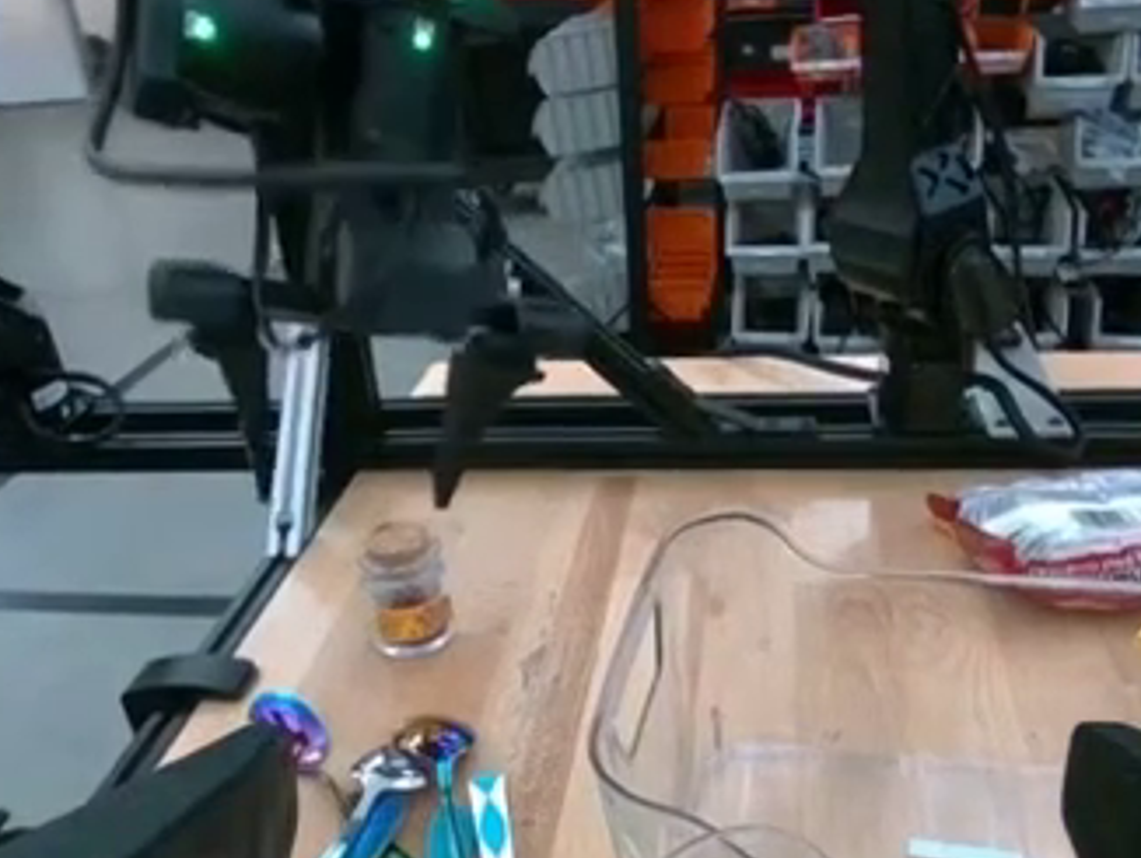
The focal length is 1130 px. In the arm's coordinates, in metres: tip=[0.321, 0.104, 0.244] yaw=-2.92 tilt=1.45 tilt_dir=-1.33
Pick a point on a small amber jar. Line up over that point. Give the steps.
Small amber jar: pixel (404, 569)
Going straight down, the gripper lands: below the picture
Error right in the picture ~ -0.112 m
Error up in the picture ~ 0.391 m
Picture right, in the arm's axes = (cos(yaw), sin(yaw)) = (cos(-2.92), sin(-2.92)) = (-0.976, -0.220)
Picture up, in the arm's axes = (-sin(yaw), cos(yaw)) = (0.220, -0.976)
Move = error right * picture right + error up * picture up = -0.112 * (-0.976, -0.220) + 0.391 * (0.220, -0.976) = (0.195, -0.357) m
New position = tip + move = (0.321, 0.104) + (0.195, -0.357) = (0.516, -0.253) m
Distance to move = sqrt(0.195**2 + (-0.357)**2) = 0.407 m
Already lined up (within 0.02 m)? 0.407 >= 0.02, so no
